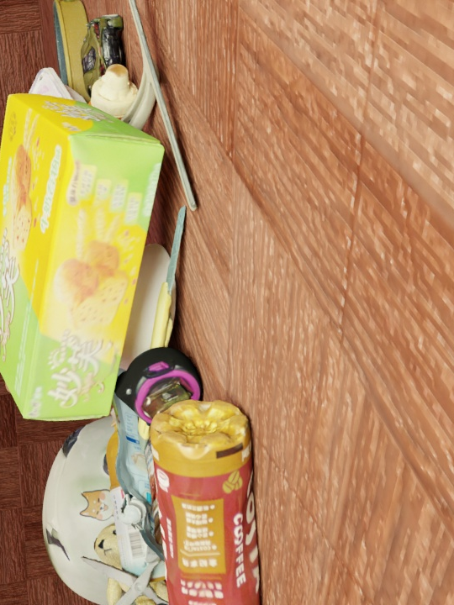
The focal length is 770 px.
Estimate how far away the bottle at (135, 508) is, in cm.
84.8
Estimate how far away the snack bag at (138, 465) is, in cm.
74.5
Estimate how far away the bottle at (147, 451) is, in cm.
67.8
